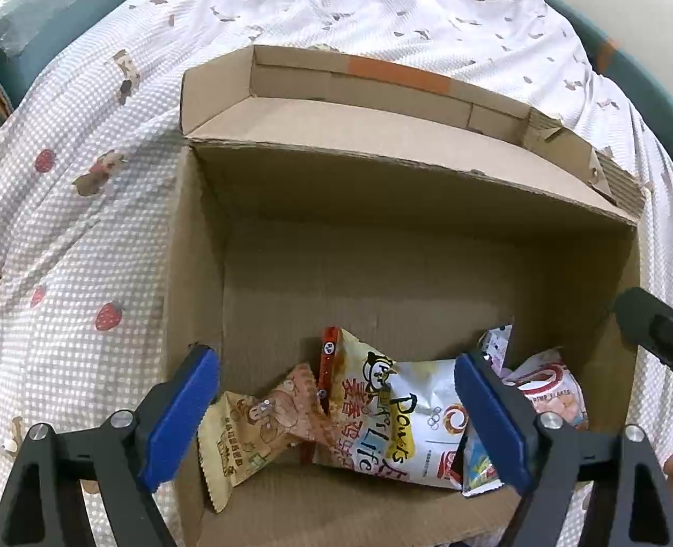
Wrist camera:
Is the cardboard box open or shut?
Open

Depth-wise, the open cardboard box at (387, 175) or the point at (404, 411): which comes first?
the open cardboard box

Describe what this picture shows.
Black gripper arms with blue pads reach over a cardboard box holding a few colorful snack packets, set on a patterned white cloth.

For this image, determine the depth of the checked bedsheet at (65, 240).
21.7 centimetres

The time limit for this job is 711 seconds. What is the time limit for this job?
The time limit for this job is 711 seconds.

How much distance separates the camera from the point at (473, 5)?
69.3 centimetres

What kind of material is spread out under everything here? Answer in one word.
Fabric

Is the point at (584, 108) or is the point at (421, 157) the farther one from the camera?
the point at (584, 108)

